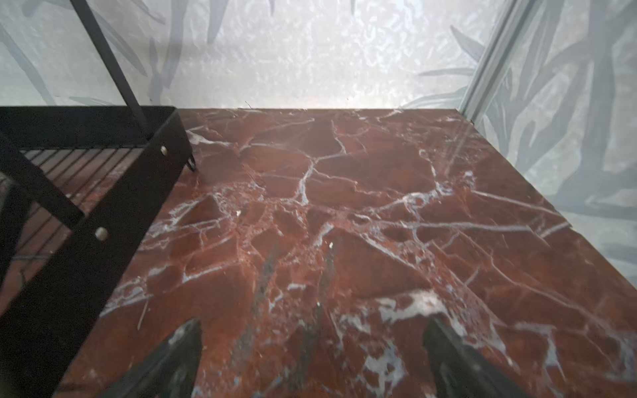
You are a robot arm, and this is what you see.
**Question:** For this photo, is the surface at column 537, row 175 or the surface at column 447, row 119 closer to the camera? Answer in a sentence.
**Answer:** In the depth comparison of the surface at column 537, row 175 and the surface at column 447, row 119, the closer one is the surface at column 537, row 175.

**Question:** Please identify which of the surface at column 175, row 133 and the surface at column 335, row 115 is nearest the camera. Answer in a sentence.
**Answer:** Between the surface at column 175, row 133 and the surface at column 335, row 115, the one closer to the camera is the surface at column 175, row 133.

**Question:** How far back from the lens is the surface at column 67, row 110? Answer in a sentence.
**Answer:** The depth of the surface at column 67, row 110 is 25.1 centimeters.

